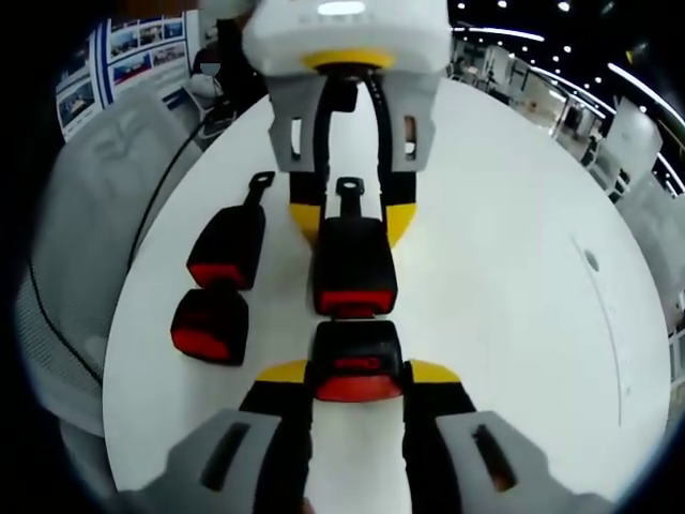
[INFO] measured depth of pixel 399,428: 11 cm
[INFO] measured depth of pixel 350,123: 34 cm
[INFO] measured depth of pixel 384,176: 12 cm
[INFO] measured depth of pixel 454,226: 21 cm
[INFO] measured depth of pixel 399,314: 15 cm
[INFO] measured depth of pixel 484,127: 42 cm
